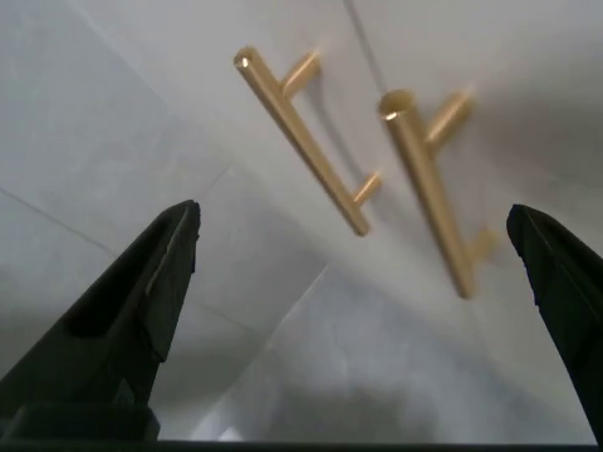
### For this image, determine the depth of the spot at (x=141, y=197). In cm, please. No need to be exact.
54 centimetres or so.

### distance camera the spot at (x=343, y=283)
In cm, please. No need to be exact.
89 centimetres from the camera.

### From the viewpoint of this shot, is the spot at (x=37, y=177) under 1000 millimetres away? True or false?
True

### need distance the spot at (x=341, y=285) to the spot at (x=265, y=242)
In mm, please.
Approximately 215 millimetres.

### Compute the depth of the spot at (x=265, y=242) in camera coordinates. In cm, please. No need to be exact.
That's 77 centimetres.

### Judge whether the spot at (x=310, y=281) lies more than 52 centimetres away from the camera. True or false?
True

